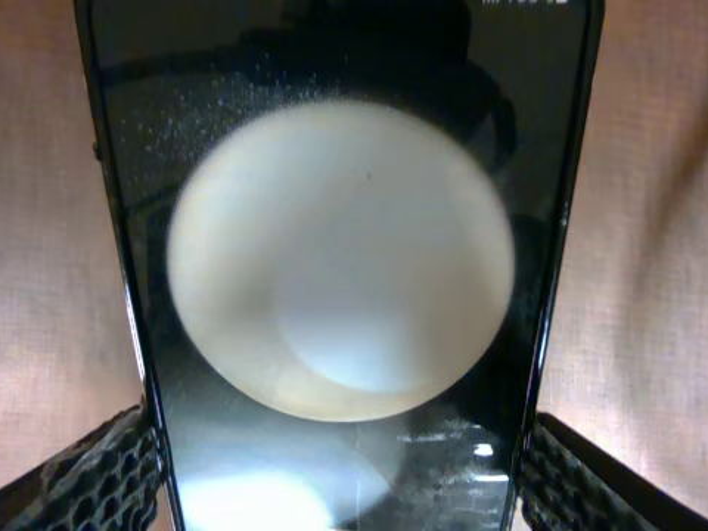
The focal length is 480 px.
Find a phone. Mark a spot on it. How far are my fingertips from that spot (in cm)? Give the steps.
Where the fingertips would meet: pixel (344, 436), depth: about 9.5 cm
Phone: pixel (478, 64), depth: about 7.0 cm
Ahead = object depth - fingertip depth = 7.0 - 9.5 = -2.5 cm
Right of the fingertips: about 2.0 cm
Down from the fingertips: about -6.3 cm
Distance = sqrt(ahead^2 + right^2 + down^2) = sqrt((-2.5)^2 + 2.0^2 + (-6.3)^2) = 7.1 cm
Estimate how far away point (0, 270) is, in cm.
9.5
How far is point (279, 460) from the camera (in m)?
0.094
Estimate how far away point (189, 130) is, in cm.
7.1
